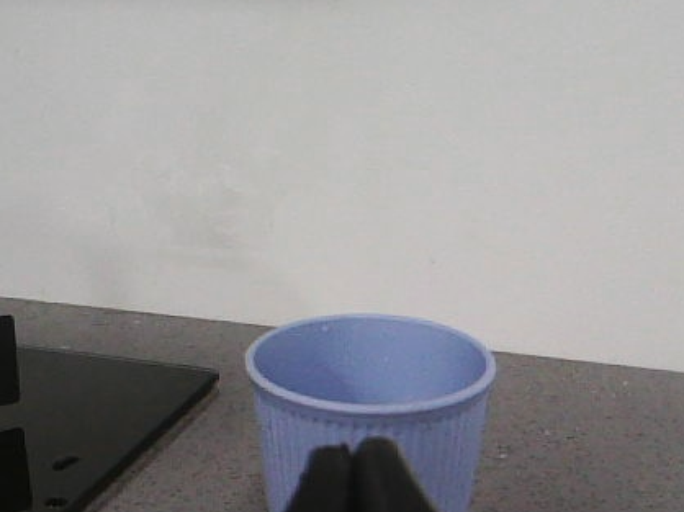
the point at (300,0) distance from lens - 21.4 in
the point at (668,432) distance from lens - 17.4 in
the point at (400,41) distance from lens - 20.9 in
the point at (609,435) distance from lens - 17.3 in
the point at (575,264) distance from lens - 20.8 in
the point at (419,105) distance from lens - 21.1 in
